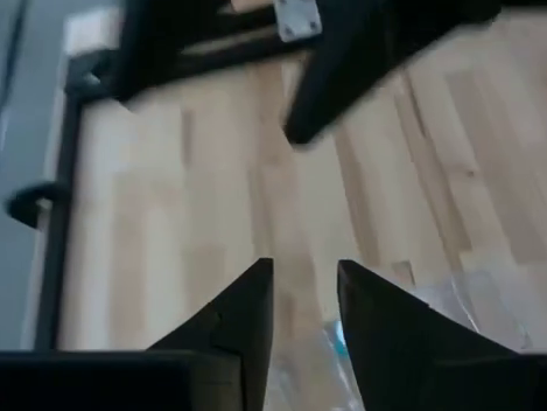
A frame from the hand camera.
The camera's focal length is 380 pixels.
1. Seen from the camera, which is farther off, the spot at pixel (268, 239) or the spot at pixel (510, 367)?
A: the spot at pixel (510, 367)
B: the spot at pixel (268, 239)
B
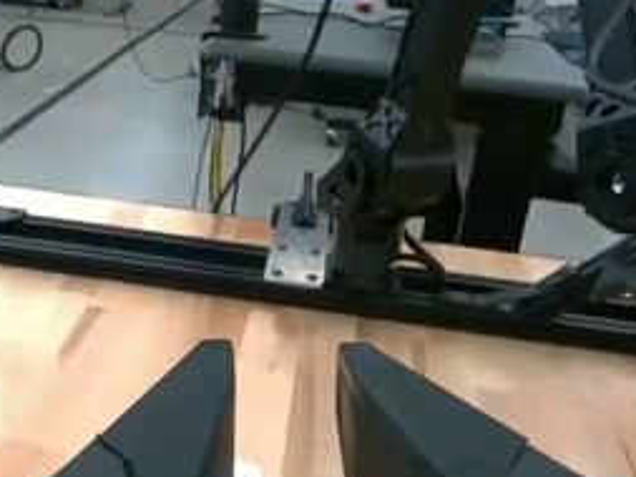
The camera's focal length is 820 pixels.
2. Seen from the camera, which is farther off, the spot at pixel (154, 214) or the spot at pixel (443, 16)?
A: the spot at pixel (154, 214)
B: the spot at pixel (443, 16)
A
